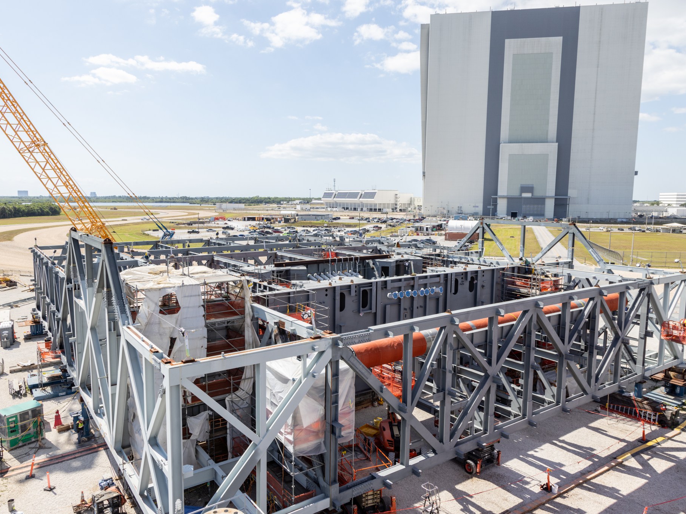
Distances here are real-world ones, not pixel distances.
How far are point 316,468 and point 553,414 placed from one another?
36.7 ft

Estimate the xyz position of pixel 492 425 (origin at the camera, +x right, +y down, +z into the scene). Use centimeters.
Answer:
(563, 637, 1753)

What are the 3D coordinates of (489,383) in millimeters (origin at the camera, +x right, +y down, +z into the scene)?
(5422, 4712, 17146)

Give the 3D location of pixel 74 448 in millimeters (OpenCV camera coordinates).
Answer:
(-12256, 8755, 20558)

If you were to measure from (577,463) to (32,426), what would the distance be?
24375 millimetres

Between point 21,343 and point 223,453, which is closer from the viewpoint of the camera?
point 223,453

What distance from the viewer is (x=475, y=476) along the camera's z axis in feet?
61.6

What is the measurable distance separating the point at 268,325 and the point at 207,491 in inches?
270

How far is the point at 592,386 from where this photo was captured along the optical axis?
21399mm

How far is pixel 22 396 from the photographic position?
84.1 ft

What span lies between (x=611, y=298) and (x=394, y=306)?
10.8 meters

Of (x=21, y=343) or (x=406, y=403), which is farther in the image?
(x=21, y=343)

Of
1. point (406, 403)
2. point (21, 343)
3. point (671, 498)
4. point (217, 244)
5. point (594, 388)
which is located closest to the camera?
point (406, 403)

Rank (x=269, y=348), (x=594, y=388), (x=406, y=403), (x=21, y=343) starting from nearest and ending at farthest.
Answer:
(x=269, y=348), (x=406, y=403), (x=594, y=388), (x=21, y=343)

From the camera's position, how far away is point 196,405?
17237mm

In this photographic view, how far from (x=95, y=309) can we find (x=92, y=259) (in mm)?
2525

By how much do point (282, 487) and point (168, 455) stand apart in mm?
3817

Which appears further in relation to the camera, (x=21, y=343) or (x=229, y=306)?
(x=21, y=343)

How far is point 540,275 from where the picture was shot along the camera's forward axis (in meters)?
32.1

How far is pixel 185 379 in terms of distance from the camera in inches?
425

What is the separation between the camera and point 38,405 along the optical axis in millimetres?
21104

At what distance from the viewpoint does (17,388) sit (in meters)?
26.6

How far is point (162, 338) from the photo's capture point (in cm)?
1638
